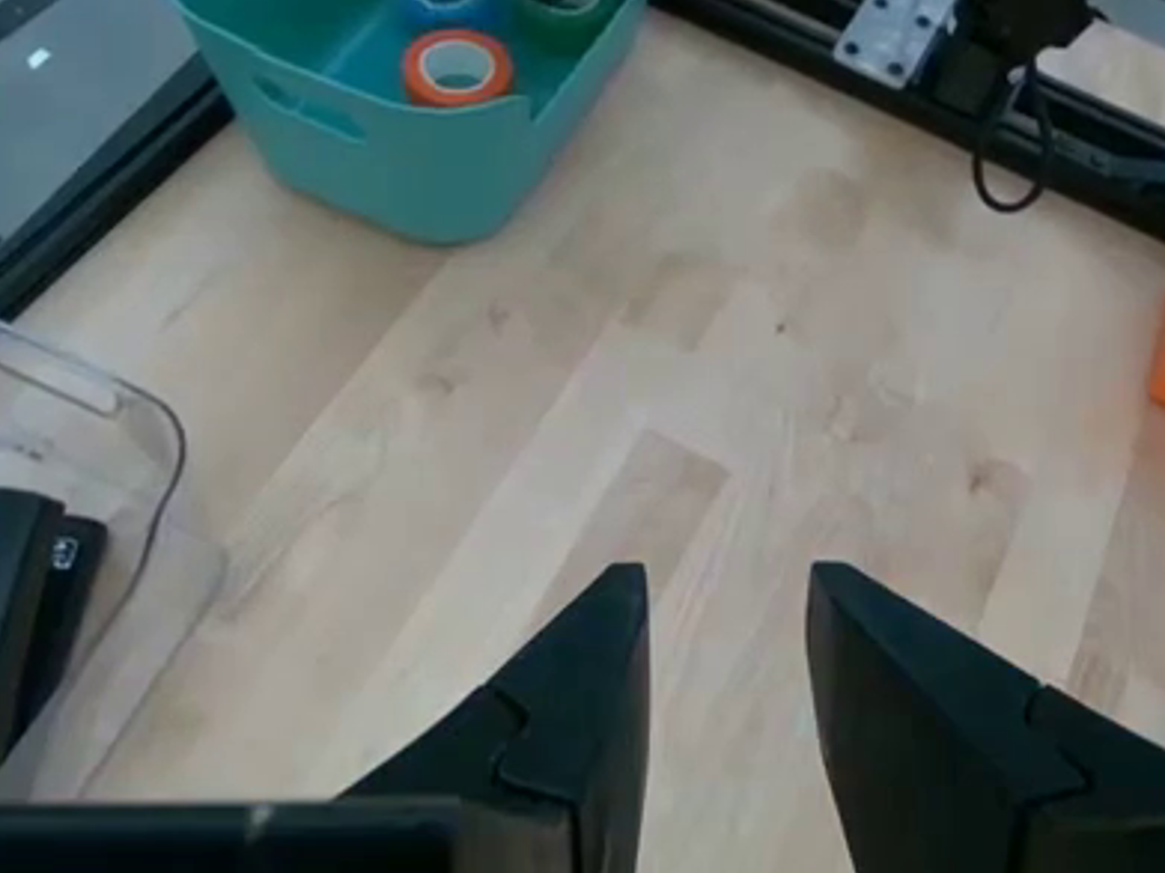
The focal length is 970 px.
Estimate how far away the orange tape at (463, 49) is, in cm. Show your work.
True size ≈ 6.1 cm
Opposite edges: (403, 68), (510, 68)
Apparent size = 510 − 403 = 107 px
Depth = focal length × true size / apparent size = 970 × 6.1 / 107 = 55.3 cm
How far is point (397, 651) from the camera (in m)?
0.425
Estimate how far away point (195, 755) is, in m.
0.395
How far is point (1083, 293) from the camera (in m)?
0.573
